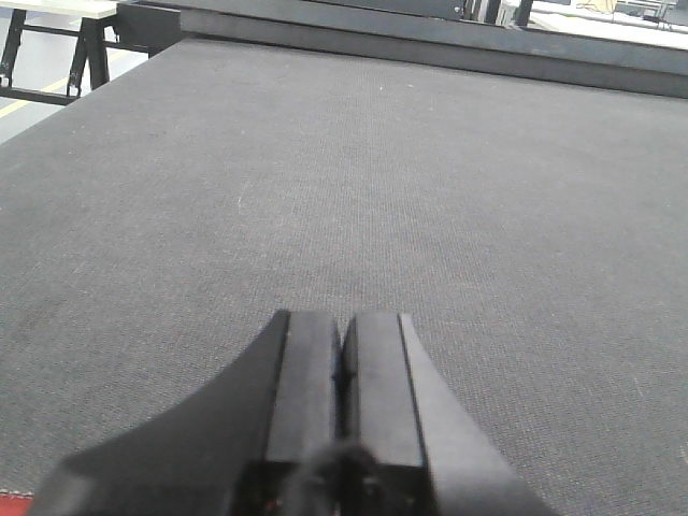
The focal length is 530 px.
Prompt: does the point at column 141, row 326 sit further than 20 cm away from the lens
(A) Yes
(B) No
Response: A

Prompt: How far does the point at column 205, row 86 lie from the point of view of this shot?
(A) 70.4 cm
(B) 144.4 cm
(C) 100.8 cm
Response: A

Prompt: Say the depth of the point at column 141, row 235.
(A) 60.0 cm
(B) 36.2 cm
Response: B

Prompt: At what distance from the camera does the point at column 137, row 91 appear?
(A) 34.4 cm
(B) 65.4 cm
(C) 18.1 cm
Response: B

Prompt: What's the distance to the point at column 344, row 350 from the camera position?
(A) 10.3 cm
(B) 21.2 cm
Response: A

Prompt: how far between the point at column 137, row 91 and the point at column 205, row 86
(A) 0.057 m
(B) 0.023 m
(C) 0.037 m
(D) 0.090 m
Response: D

